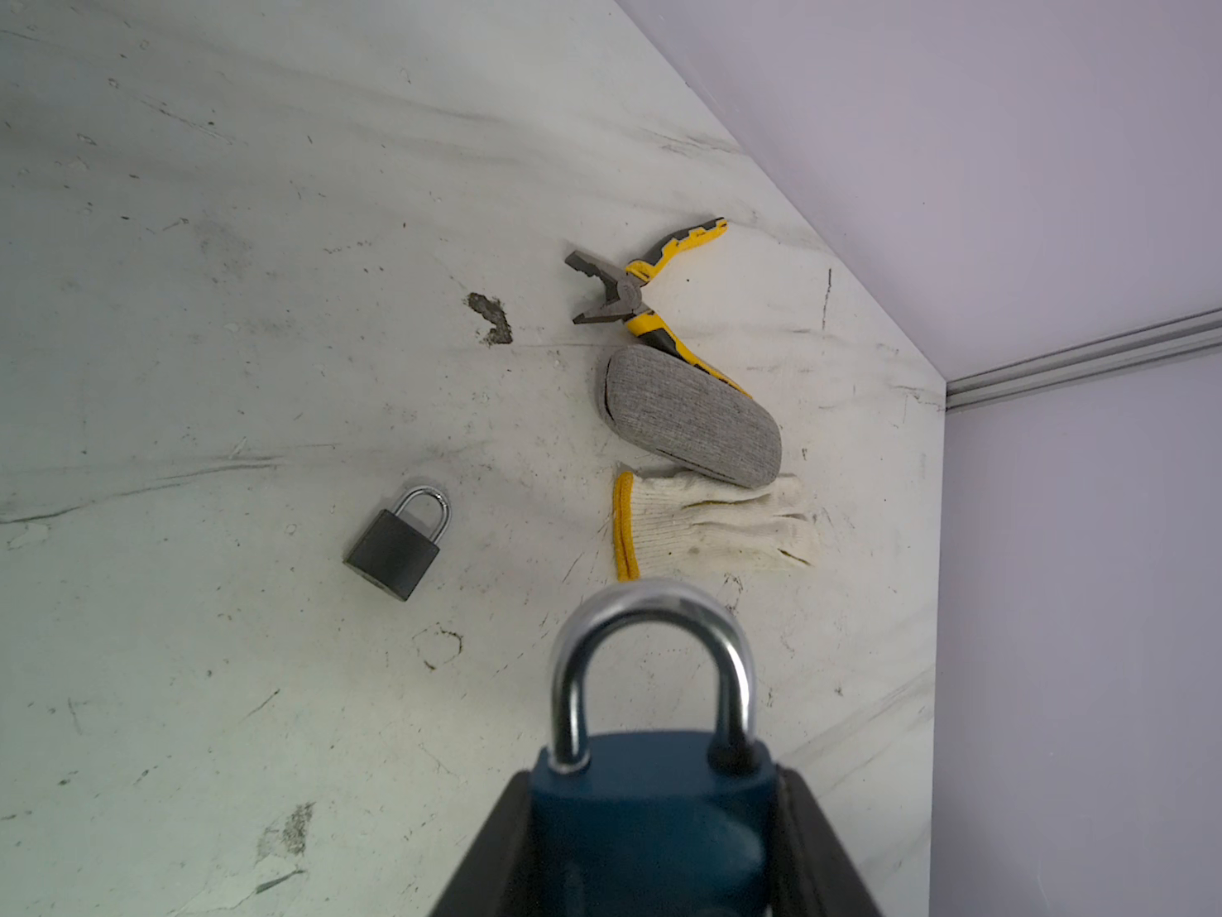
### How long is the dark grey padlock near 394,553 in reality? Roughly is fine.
2in.

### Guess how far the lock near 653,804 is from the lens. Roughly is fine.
3in.

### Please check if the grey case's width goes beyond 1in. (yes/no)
Yes.

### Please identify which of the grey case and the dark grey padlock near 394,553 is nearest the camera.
The dark grey padlock.

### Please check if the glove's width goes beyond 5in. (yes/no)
No.

